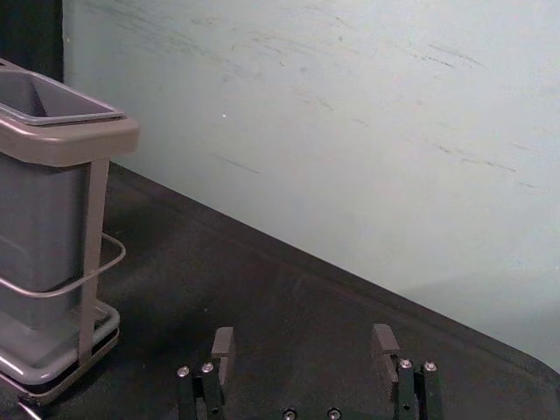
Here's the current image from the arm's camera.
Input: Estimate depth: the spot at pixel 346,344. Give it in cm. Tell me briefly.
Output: Estimated at 31.3 cm.
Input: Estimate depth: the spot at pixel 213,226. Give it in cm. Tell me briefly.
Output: Estimated at 41.5 cm.
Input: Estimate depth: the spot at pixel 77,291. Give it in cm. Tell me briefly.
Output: Estimated at 18.8 cm.
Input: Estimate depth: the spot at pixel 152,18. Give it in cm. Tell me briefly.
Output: Estimated at 68.9 cm.
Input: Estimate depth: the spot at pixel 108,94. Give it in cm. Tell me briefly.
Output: Estimated at 78.3 cm.
